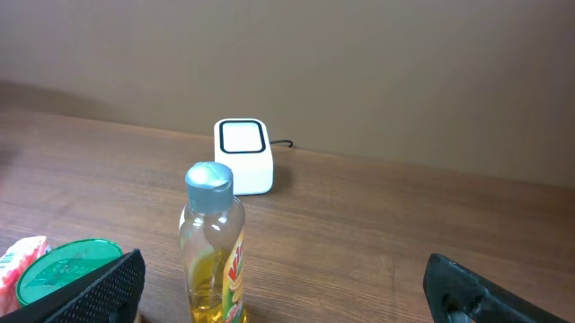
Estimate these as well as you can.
> What's the left-right separation from the fingertips to the bottle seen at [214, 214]?
Left: 0.047m.
> how far left or right do the fingers have to go to be in line with the green-lidded round jar
Left: 0.159m.
> Please estimate how far the green-lidded round jar lies ahead of the gripper tips along its pointing axis.
About 0.098m.
